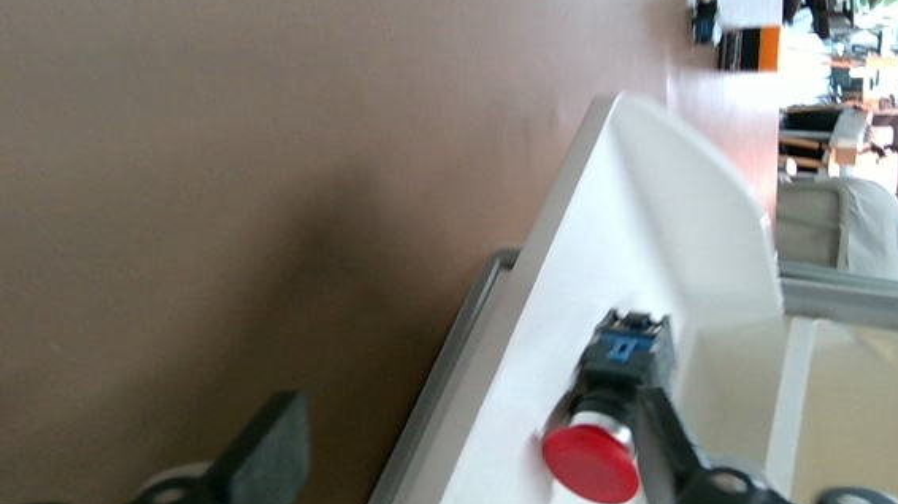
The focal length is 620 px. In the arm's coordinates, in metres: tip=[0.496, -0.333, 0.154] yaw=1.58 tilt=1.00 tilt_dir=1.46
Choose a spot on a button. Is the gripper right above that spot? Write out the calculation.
Button: at (613, 416)
Going straight down, the gripper lands at: (154, 291)
Gap right in the picture ≈ 0.083 m
Gap up in the picture ≈ -0.046 m
Picture right, in the arm's axes = (cos(yaw), sin(yaw)) = (cos(1.58), sin(1.58)) = (-0.009, 1.000)
Picture up, in the arm's axes = (-sin(yaw), cos(yaw)) = (-1.000, -0.009)
Move = gap right · picture right + gap up · picture up = 0.083 · (-0.009, 1.000) + (-0.046) · (-1.000, -0.009) = (0.045, 0.083) m
New position = tip + move = (0.496, -0.333) + (0.045, 0.083) = (0.541, -0.250) m
Distance to move = √(0.045² + 0.083²) = 0.094 m
Lined up (within 0.02 m)? 0.094 ≥ 0.02, so no
